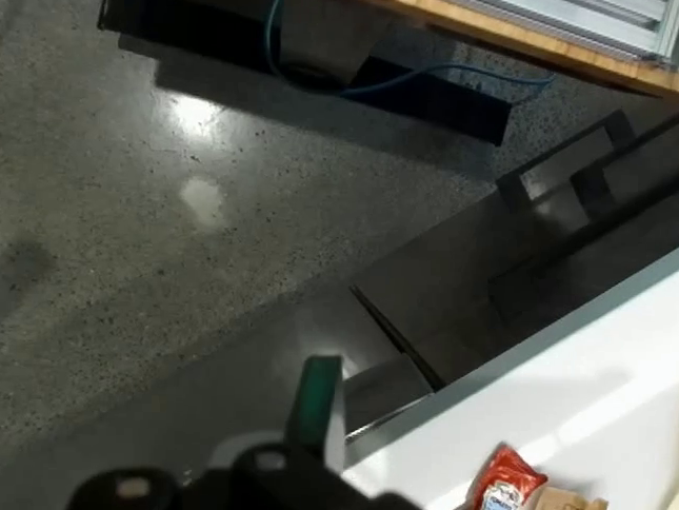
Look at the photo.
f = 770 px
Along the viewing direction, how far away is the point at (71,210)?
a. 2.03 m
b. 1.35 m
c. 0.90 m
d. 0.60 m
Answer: b
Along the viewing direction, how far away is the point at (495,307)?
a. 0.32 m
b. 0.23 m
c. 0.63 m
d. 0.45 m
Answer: c
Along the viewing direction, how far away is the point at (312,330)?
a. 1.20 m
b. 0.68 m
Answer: a
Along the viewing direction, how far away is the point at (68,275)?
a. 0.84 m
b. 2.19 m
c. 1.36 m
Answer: c
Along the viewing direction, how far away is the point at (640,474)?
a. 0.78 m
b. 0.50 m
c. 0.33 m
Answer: b
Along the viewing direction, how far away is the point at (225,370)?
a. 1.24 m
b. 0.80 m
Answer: a
